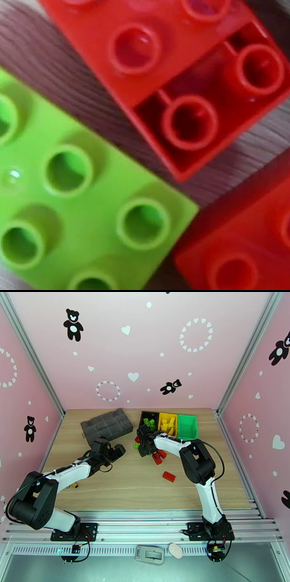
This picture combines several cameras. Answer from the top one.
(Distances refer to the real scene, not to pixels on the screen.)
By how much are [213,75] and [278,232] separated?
0.032 m

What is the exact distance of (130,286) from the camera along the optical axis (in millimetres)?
68

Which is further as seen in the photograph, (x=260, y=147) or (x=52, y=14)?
(x=260, y=147)

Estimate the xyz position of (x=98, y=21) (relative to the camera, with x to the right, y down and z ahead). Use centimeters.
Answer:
(-0.8, -2.2, 6.7)

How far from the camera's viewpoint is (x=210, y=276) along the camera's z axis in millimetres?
67

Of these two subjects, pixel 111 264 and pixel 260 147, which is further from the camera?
pixel 260 147

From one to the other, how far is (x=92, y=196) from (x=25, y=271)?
0.019 m

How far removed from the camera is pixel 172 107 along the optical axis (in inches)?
2.53

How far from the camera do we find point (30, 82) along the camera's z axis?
85mm

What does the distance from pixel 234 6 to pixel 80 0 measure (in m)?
0.028

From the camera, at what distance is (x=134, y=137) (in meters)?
0.087

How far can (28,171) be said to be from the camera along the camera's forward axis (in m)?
0.067

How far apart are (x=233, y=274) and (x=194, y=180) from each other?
2.5 centimetres

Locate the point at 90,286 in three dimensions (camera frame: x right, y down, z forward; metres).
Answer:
(-0.010, 0.026, 0.068)

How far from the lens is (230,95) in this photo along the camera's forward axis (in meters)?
0.070

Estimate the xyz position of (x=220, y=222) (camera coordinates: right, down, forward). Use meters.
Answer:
(0.015, 0.015, 0.072)

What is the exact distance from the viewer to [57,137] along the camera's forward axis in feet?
0.218

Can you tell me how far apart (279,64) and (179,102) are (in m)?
0.020

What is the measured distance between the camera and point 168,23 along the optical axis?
67mm
